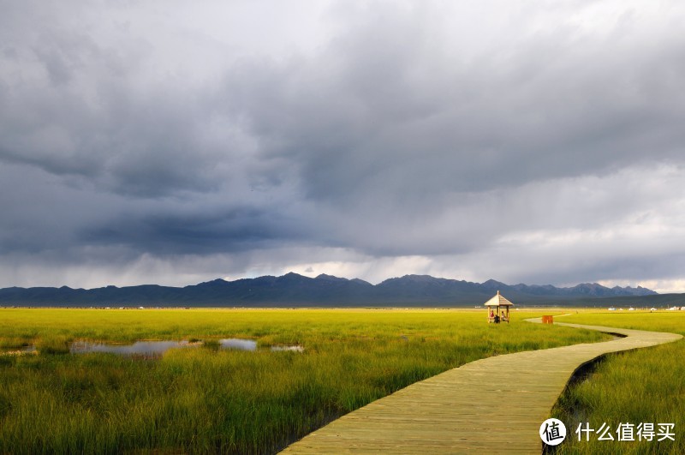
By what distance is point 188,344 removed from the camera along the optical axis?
25.8 m

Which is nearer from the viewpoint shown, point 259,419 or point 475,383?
point 259,419

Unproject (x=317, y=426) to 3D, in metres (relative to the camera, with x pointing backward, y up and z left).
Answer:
(-8.35, -3.84, 0.49)

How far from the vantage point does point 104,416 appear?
791 centimetres

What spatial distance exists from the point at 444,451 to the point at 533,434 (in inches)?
64.7

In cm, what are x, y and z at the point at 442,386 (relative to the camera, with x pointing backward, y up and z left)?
(-942, -347, -217)

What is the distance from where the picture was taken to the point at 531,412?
7.37 m

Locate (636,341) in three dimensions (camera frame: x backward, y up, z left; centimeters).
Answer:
(-2156, -568, -1467)

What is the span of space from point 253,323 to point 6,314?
1884 inches

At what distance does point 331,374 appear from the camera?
11.9 meters

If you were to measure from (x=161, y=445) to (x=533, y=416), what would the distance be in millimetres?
6084

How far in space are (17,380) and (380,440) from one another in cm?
1069

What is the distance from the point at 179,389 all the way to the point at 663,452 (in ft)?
30.6

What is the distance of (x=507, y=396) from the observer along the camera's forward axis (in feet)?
28.1

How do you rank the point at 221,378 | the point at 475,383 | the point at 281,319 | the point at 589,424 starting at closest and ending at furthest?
the point at 589,424 → the point at 475,383 → the point at 221,378 → the point at 281,319

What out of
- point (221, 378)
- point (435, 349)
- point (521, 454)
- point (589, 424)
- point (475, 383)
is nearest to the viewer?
point (521, 454)

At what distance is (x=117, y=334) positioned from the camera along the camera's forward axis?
99.2 feet

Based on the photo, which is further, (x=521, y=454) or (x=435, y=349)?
(x=435, y=349)

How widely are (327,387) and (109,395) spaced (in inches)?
195

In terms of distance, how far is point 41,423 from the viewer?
7258mm

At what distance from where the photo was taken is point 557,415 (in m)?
8.51

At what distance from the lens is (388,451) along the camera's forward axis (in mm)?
5367

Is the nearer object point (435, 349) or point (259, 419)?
point (259, 419)
